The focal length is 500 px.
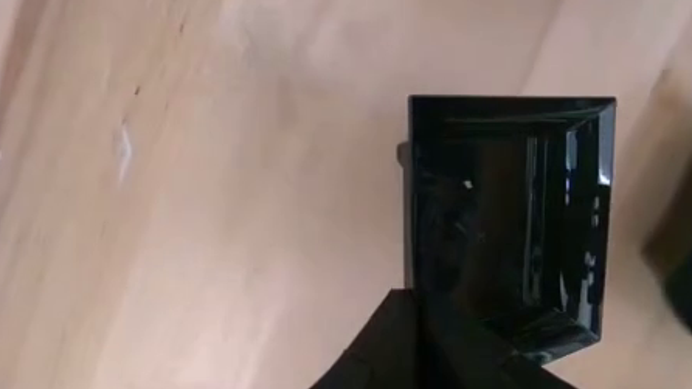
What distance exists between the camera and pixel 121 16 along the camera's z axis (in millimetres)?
137

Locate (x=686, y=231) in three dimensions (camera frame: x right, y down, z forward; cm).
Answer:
(12.1, 1.3, 17.0)

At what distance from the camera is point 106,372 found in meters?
0.153

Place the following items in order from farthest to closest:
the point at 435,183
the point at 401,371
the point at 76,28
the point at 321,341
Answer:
the point at 321,341 → the point at 76,28 → the point at 435,183 → the point at 401,371

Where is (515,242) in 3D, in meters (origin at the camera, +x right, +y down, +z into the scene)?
(0.041, 0.012, 0.119)

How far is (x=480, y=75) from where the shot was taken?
0.516 feet

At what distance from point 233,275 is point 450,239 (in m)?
0.071

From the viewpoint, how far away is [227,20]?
0.465 feet

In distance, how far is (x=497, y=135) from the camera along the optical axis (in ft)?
0.380

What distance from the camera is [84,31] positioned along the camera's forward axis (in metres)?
0.136

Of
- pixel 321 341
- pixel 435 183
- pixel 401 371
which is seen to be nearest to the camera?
pixel 401 371

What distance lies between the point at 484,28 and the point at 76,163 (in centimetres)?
12.4

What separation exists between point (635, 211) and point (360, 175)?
10.3cm

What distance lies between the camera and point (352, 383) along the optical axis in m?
0.064

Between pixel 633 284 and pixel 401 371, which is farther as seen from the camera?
pixel 633 284

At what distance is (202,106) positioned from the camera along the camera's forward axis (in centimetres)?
14.4

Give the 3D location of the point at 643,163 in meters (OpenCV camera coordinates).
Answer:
(0.106, -0.011, 0.173)

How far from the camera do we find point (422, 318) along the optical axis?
8.8 cm

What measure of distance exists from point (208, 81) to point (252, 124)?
0.64 inches

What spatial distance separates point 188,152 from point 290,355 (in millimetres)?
72

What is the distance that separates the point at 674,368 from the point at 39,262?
0.233 metres
